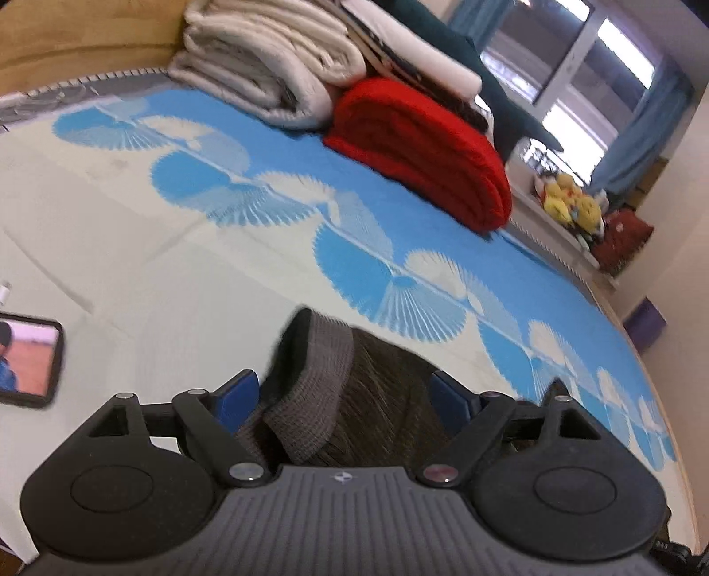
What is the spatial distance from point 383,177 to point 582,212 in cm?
116.6

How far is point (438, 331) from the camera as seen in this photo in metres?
0.46

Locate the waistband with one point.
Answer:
[319, 377]

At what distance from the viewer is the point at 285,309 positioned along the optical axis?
0.35 m

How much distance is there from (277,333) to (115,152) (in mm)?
408

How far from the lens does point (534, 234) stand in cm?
133.9

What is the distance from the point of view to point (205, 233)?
1.212 ft

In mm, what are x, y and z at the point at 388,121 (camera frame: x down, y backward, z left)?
(-449, -758, -110)

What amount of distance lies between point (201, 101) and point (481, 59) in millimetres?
871

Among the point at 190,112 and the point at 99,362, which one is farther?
the point at 190,112

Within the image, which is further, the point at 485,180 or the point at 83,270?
the point at 485,180

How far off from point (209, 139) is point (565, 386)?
0.83 m

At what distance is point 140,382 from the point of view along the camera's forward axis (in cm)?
21.4

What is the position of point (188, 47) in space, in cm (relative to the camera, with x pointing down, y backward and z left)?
(-75.5, -69.8, 47.5)

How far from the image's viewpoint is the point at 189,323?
0.904 feet

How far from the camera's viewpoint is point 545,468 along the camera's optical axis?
0.06 meters

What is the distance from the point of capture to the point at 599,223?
132.2 centimetres

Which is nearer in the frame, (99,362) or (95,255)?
(99,362)
